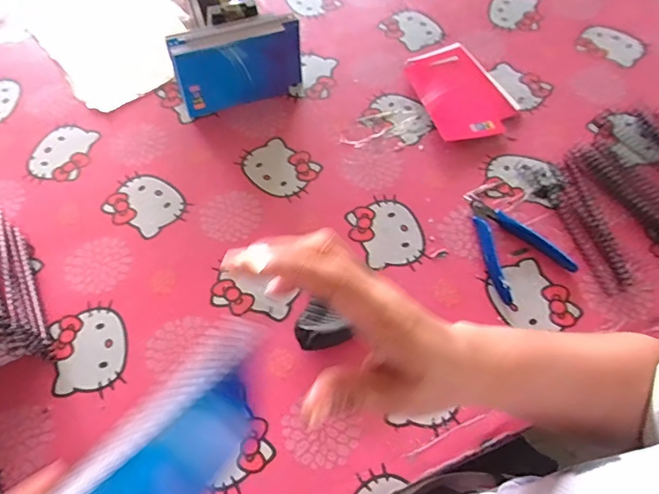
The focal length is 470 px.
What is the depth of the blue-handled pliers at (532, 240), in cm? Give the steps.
Opposite edges: (471, 201), (577, 270)
True size parallel to the image plane ≈ 13.2 cm
Apparent size = √((577 - 471)² + (270 - 201)²) = 126 px
Distance = focal length × true size / apparent size = 470 × 13.2 / 126 = 49.2 cm
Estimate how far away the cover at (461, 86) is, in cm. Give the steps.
Opposite edges: (436, 49), (489, 136)
True size parallel to the image plane ≈ 12.8 cm
Apparent size = √((489 - 436)² + (136 - 49)²) = 102 px
Distance = focal length × true size / apparent size = 470 × 12.8 / 102 = 59.0 cm
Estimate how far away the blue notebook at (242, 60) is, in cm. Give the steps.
Opposite edges: (175, 78), (300, 49)
True size parallel to the image plane ≈ 15.3 cm
Apparent size = √((300 - 175)² + (78 - 49)²) = 128 px
Distance = focal length × true size / apparent size = 470 × 15.3 / 128 = 56.2 cm
